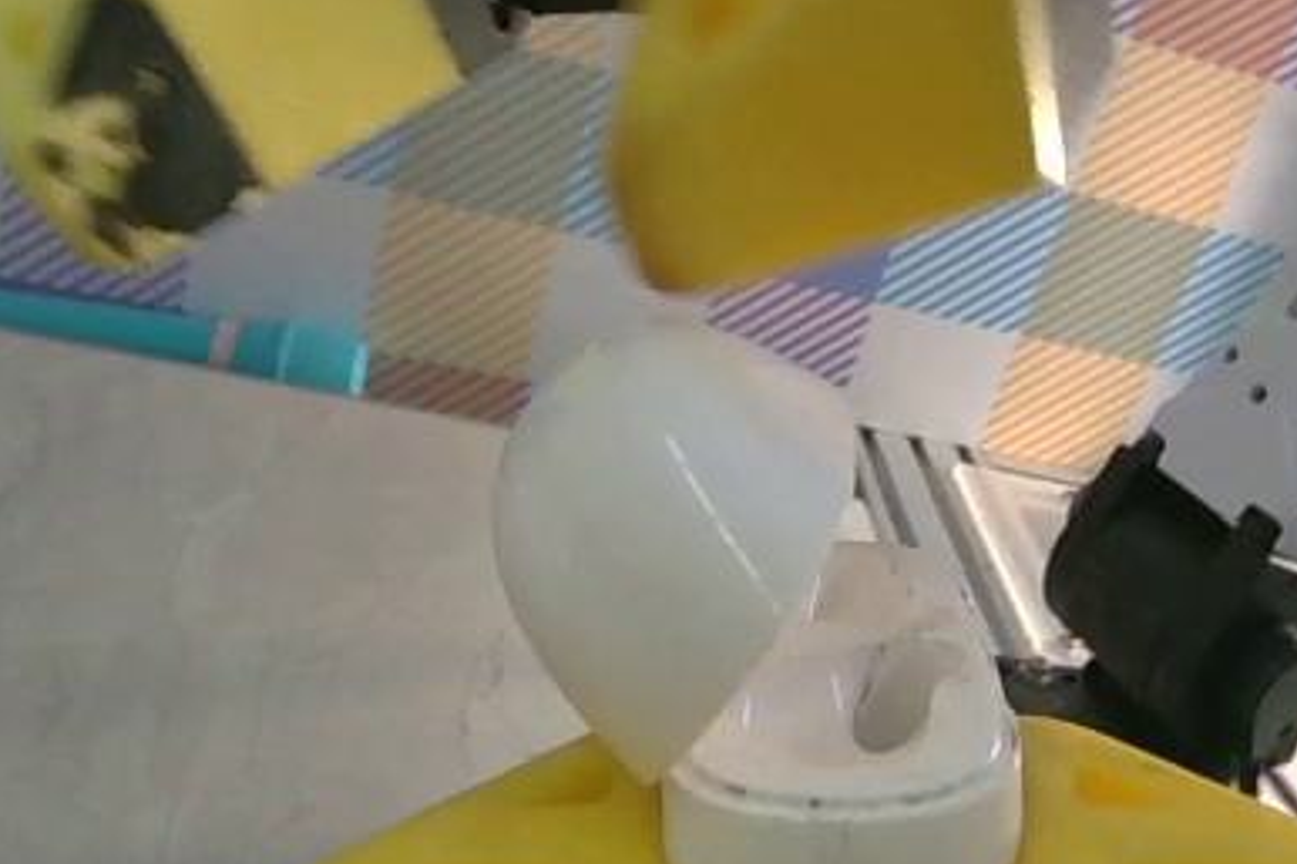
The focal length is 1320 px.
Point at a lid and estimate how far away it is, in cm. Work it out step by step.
Pixel: (677, 472)
Opposite edges: (540, 658), (789, 363)
Size in pixels = sqrt((789 - 540)^2 + (658 - 363)^2) = 386 px
True size ≈ 2.1 cm
Distance = focal length * true size / size in pixels = 1320 * 2.1 / 386 = 7.2 cm
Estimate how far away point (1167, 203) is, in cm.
74.4
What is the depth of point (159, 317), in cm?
66.1
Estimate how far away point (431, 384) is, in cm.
71.0
